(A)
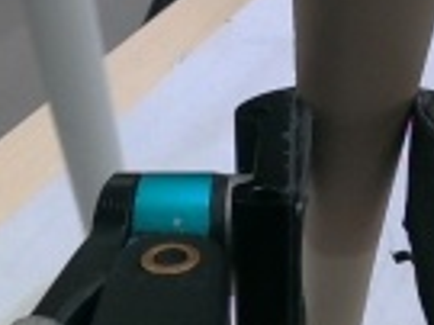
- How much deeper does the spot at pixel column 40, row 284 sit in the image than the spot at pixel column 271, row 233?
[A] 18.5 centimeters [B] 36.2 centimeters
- B
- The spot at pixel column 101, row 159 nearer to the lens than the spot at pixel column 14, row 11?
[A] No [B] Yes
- B
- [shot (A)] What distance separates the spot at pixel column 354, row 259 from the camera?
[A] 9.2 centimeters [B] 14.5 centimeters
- B
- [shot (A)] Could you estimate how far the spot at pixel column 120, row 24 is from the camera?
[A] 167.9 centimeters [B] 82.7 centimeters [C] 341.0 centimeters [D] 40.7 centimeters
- A
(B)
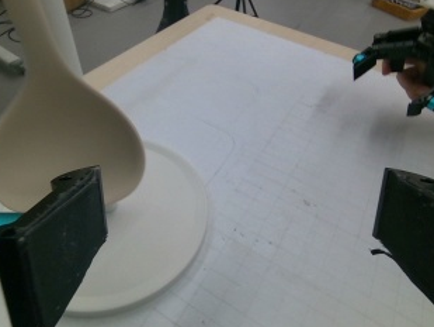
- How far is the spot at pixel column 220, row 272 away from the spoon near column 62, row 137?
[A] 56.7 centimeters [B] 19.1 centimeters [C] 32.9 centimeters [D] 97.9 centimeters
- B
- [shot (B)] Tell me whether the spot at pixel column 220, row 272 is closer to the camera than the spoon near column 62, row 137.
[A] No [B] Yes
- A
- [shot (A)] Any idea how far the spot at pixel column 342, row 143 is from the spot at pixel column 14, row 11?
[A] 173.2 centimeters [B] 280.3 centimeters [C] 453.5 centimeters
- A
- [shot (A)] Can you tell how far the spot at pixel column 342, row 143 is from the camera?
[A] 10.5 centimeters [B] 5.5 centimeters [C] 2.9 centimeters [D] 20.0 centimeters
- A
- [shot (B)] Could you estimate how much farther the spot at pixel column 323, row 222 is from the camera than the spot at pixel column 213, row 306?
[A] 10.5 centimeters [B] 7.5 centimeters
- B
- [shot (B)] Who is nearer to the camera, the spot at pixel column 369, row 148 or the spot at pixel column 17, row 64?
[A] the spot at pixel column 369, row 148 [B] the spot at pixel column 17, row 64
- A
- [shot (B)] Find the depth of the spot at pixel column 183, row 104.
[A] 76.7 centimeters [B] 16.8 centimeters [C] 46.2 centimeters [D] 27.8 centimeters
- C
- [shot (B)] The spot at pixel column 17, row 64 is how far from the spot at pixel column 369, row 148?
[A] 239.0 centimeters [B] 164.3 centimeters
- B
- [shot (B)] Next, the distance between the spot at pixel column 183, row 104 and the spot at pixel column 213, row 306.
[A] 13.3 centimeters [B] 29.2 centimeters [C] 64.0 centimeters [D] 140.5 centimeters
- B
